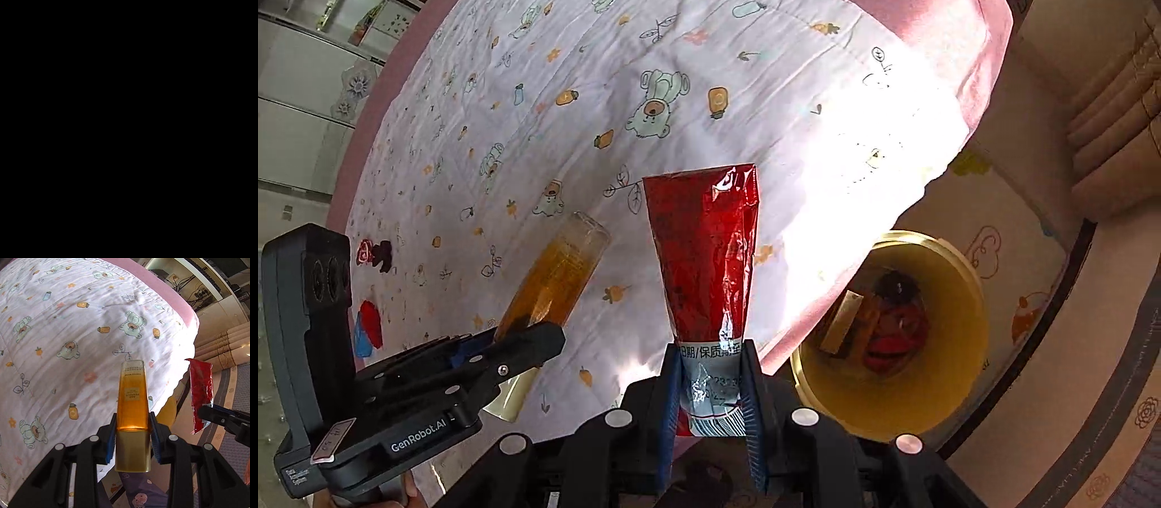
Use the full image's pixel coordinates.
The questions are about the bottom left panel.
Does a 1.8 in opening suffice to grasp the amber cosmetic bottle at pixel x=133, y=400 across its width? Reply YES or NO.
YES.
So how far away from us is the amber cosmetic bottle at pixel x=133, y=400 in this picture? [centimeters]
11.0 cm.
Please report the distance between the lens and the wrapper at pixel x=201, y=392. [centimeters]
14.2 cm.
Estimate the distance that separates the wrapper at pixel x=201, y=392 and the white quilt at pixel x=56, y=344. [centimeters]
22.8 cm.
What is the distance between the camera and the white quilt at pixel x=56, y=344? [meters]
0.152 m.
